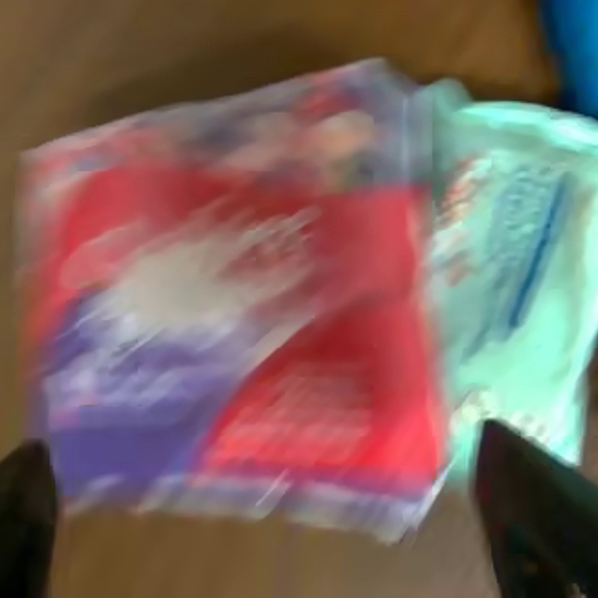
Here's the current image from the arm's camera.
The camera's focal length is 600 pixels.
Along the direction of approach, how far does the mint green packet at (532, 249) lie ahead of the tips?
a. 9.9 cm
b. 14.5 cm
a
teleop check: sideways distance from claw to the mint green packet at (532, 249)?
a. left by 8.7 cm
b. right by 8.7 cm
b
